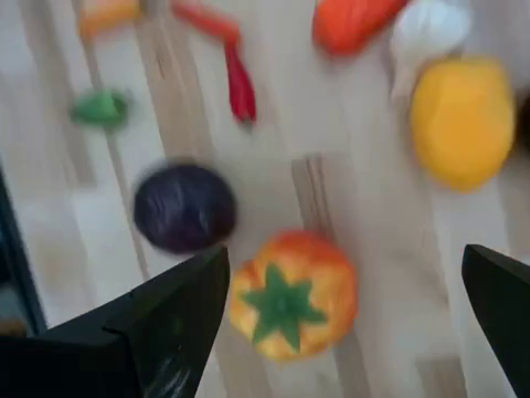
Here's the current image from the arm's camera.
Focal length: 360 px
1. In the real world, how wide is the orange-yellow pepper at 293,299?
approximately 7.0cm
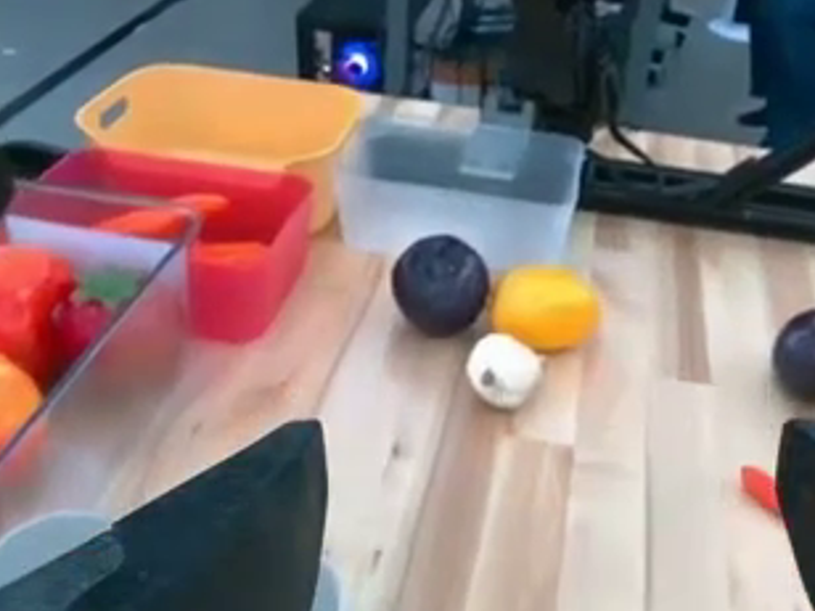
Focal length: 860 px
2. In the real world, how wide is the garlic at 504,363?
approximately 4.4cm
